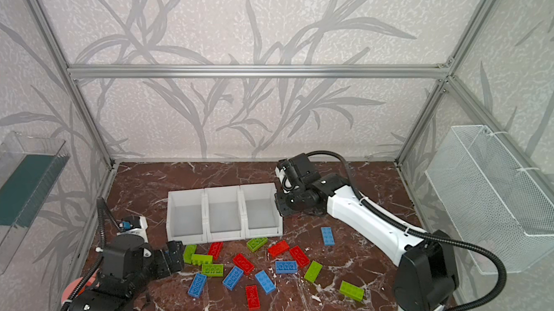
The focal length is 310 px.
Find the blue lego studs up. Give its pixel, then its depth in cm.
(266, 284), 89.3 cm
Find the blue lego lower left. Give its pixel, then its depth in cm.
(197, 287), 88.3 cm
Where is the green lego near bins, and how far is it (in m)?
(256, 244), 0.973 m
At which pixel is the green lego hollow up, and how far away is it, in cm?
(208, 270), 91.9 cm
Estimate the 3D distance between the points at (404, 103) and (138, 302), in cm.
109.4
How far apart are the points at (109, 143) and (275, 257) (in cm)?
77.5
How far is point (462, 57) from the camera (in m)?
0.915
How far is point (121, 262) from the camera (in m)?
0.510
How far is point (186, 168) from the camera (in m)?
1.213
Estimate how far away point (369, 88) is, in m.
1.042
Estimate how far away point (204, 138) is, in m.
1.199
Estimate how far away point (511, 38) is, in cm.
77.2
